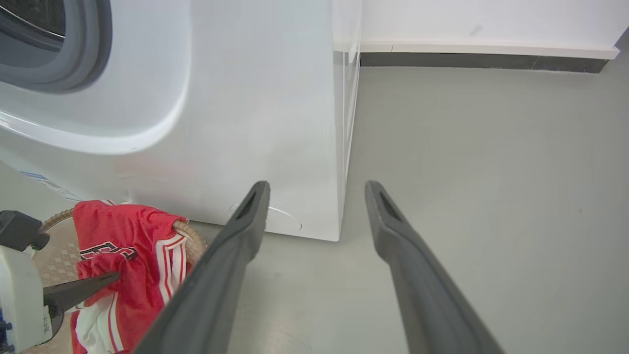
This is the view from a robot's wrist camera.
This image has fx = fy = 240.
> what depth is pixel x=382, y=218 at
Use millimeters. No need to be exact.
88
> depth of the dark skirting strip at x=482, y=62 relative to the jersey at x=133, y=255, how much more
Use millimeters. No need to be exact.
314
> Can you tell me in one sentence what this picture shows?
A gripper's two grey fingers hang over a grey floor beside a white front-loading machine, while another gripper at the left reaches to a red and white garment in a basket.
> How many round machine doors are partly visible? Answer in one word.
One
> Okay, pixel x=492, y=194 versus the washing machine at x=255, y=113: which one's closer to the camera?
washing machine at x=255, y=113
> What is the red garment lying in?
It is in a round, light brown basket.
